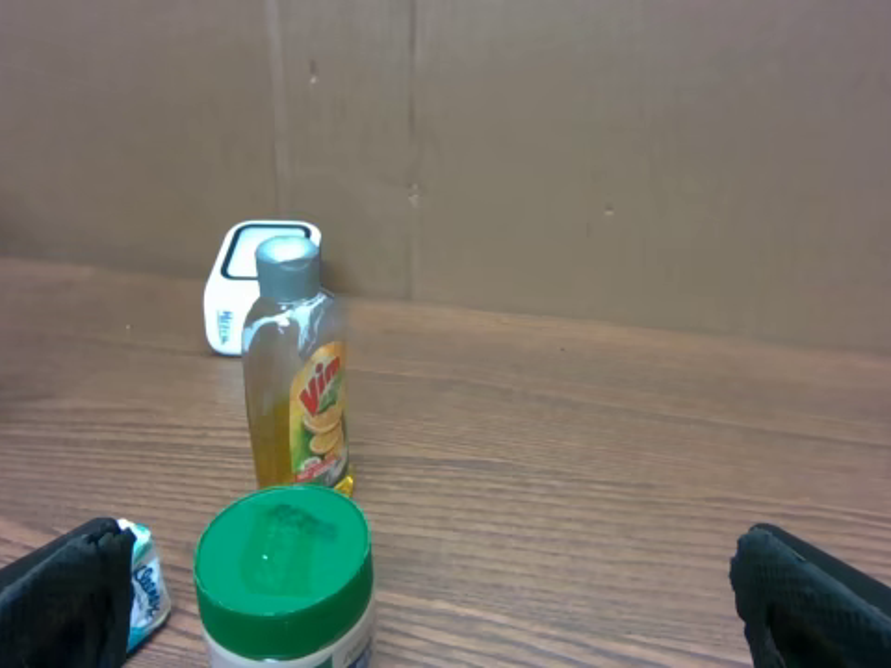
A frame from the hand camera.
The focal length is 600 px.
<question>Assuming grippers parked at each side edge of the image and the closer one picks things up, will the right gripper pick up the green-lidded jar?
1. yes 2. no</question>
<answer>2</answer>
<question>Seen from the camera, to align the gripper with the green-lidded jar, should I move the green-lidded jar right or left?
1. right 2. left</question>
<answer>1</answer>
